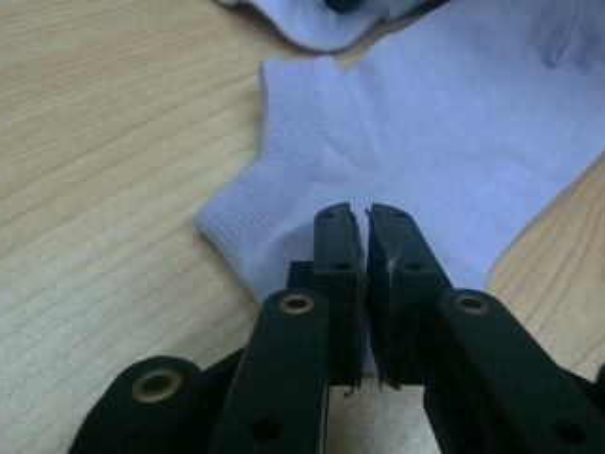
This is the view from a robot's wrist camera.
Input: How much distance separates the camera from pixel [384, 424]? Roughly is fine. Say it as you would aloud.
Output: four inches
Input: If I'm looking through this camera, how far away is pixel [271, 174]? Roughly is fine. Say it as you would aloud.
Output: four inches
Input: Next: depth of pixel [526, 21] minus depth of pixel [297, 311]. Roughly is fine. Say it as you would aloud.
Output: four inches
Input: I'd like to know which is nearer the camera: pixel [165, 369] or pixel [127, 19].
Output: pixel [165, 369]
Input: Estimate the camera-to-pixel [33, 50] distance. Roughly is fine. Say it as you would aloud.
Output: five inches
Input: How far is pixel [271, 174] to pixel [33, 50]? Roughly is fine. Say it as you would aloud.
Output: four inches
